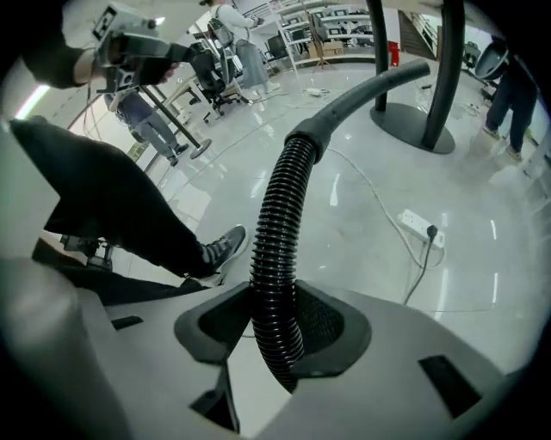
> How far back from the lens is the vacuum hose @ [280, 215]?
106 millimeters.
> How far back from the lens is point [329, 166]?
534 millimeters.
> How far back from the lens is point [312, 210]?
483 millimeters.
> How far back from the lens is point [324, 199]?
482 millimeters.
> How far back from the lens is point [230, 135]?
1083 millimeters.
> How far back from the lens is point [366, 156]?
482 millimeters.
